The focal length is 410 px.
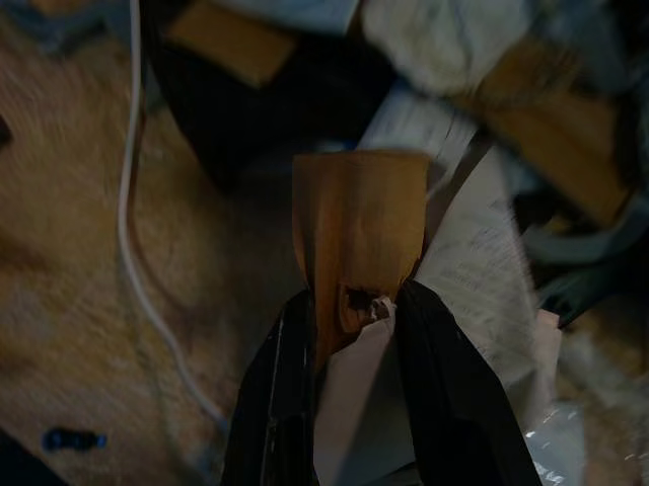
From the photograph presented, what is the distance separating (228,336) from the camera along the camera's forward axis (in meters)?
0.17

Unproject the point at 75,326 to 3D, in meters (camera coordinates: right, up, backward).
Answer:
(-0.103, -0.037, -0.171)

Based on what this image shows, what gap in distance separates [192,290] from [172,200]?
40mm

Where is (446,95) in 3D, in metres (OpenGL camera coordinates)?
(0.041, 0.048, -0.138)

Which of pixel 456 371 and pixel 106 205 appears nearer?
pixel 456 371

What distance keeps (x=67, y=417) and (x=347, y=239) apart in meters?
0.14

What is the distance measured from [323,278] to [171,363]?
0.309 feet

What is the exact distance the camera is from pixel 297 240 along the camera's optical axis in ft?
0.37

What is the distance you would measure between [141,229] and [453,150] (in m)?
0.13

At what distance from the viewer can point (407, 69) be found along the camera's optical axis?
5.15 inches

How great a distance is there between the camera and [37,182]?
0.601 feet

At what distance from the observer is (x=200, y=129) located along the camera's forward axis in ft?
0.54

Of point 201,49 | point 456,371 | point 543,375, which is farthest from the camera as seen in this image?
point 201,49

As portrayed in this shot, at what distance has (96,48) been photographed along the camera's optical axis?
0.19 meters

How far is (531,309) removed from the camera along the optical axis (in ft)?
0.37

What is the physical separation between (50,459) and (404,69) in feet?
0.64

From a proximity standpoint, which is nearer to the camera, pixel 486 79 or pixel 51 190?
pixel 486 79

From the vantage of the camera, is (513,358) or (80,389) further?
(80,389)

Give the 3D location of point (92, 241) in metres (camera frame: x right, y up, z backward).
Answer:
(-0.100, -0.002, -0.177)

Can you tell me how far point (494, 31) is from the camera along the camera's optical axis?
13.3cm

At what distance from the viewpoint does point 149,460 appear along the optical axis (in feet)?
0.53

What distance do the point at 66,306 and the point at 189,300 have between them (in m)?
0.05

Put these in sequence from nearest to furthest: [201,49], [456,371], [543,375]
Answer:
[456,371]
[543,375]
[201,49]
